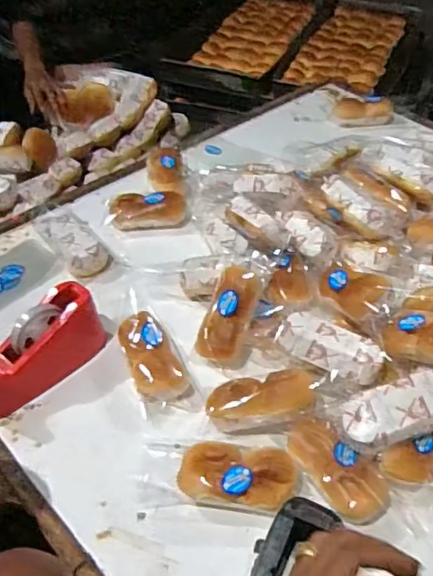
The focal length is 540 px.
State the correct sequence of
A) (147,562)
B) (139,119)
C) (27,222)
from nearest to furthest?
1. (147,562)
2. (27,222)
3. (139,119)

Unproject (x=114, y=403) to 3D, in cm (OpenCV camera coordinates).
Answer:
(-14.0, 16.2, 74.7)

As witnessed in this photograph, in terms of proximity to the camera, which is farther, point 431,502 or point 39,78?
point 39,78

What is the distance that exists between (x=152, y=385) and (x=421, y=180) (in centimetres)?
60.0

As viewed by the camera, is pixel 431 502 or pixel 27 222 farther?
pixel 27 222

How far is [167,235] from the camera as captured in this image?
1.028m

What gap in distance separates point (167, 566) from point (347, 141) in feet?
2.618

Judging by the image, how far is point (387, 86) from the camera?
1679mm

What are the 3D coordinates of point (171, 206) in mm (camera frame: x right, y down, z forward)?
(-84, -152, 1031)

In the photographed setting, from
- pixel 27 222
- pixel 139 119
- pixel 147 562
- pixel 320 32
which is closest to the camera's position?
pixel 147 562

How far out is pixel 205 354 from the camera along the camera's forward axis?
0.785 meters

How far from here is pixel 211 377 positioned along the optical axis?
78.5cm

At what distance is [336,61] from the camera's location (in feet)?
5.824

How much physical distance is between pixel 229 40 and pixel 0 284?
1.379 meters

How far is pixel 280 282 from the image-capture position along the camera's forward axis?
88.2 cm

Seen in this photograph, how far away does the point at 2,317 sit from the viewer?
883mm

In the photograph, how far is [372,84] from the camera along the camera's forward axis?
166.3 centimetres

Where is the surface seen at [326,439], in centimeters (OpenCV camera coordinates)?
(13.9, 19.2, 67.3)

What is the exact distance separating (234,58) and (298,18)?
43.2 centimetres

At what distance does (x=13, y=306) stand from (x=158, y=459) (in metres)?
0.377

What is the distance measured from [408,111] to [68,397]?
107.4 centimetres

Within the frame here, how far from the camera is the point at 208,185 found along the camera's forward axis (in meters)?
1.064

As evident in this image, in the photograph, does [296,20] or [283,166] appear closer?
[283,166]
